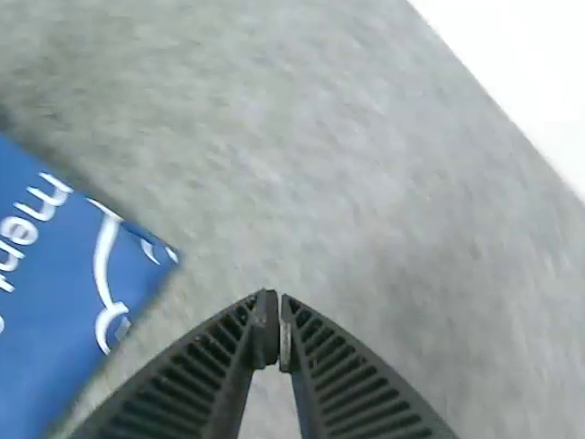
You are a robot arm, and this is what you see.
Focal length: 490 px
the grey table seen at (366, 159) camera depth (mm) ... 308
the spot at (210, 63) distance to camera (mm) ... 289
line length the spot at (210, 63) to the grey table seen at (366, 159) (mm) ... 109
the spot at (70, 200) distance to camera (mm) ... 253
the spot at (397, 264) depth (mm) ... 304
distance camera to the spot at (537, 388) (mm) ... 318
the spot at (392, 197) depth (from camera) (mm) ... 310
